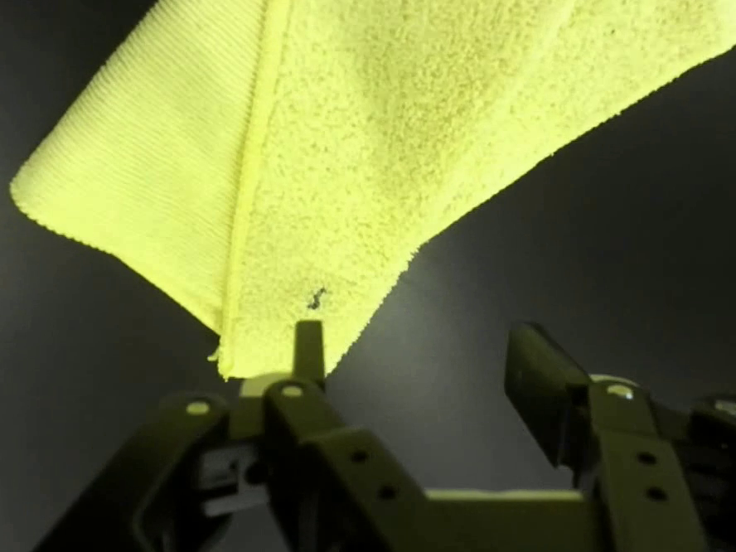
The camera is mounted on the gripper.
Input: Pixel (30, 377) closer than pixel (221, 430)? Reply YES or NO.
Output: NO.
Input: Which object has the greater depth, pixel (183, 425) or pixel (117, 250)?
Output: pixel (117, 250)
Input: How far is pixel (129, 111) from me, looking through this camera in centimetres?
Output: 17.5
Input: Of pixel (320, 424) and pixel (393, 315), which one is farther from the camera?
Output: pixel (393, 315)
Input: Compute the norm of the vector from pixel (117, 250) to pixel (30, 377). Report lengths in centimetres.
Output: 8.2
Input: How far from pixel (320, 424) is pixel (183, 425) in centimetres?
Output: 2.5
